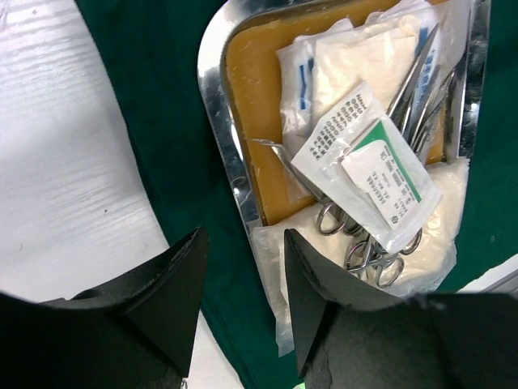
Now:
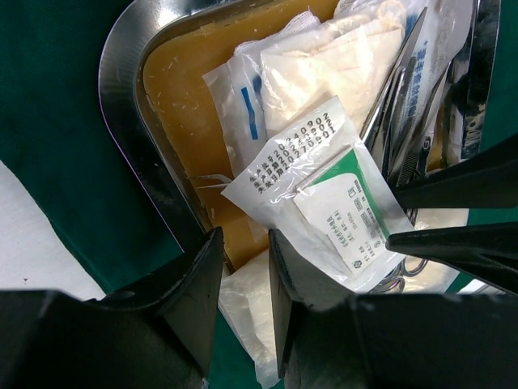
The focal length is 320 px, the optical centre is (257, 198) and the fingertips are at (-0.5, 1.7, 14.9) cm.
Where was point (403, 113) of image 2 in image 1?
[415, 105]
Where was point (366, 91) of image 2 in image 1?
[388, 80]
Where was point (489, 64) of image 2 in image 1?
[480, 75]
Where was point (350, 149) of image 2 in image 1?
[378, 121]
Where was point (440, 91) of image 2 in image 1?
[443, 93]
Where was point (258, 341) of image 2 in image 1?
[282, 297]
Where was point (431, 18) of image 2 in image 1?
[438, 32]
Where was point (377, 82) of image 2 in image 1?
[397, 74]
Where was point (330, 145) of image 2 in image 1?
[364, 118]
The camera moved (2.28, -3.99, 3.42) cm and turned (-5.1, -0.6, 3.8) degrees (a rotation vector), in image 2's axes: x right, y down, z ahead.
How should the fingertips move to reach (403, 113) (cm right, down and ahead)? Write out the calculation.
In image 1: (415, 105)
Lens distortion: small
Corrected for the turn = (415, 105) rotated by (5.1, 0.6, -3.8) degrees = (417, 62)
Shift in y = 62 − 113 = -51 px
Pixels from centre = 62 − 198 = -136 px
Depth = (focal length × move down − pixels from centre × move ahead) ÷ shift = (320 × (-3.99) − (-136) × 3.42) ÷ (-51) = (-1276.8 − (-465.12)) ÷ (-51) = -811.68 ÷ (-51) = 15.9 cm
Right of the camera = (x − centre x) × depth ÷ focal length = (403 − 257) × 15.9 ÷ 320 = 7.3 cm
Down from the camera = (y − centre y) × depth ÷ focal length = (113 − 198) × 15.9 ÷ 320 = -4.2 cm
Offset = (right, down, depth) − fingertips = (7.3, -4.2, 15.9) − (-0.5, 1.7, 14.9) = (7.8, -5.9, 1.0) cm
Between the fingers? no
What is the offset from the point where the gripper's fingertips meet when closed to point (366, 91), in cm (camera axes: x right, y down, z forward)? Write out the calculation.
In image 1: (388, 80)
Lens distortion: small
Corrected for the turn = (388, 80) rotated by (5.1, 0.6, -3.8) degrees = (388, 37)
Shift in y = 37 − 91 = -54 px
Pixels from centre = 37 − 198 = -161 px
Depth = (focal length × move down − pixels from centre × move ahead) ÷ shift = (320 × (-3.99) − (-161) × 3.42) ÷ (-54) = (-1276.8 − (-550.62)) ÷ (-54) = -726.18 ÷ (-54) = 13.4 cm
Right of the camera = (x − centre x) × depth ÷ focal length = (366 − 257) × 13.4 ÷ 320 = 4.6 cm
Down from the camera = (y − centre y) × depth ÷ focal length = (91 − 198) × 13.4 ÷ 320 = -4.5 cm
Offset = (right, down, depth) − fingertips = (4.6, -4.5, 13.4) − (-0.5, 1.7, 14.9) = (5.1, -6.2, -1.5) cm
Between the fingers? no
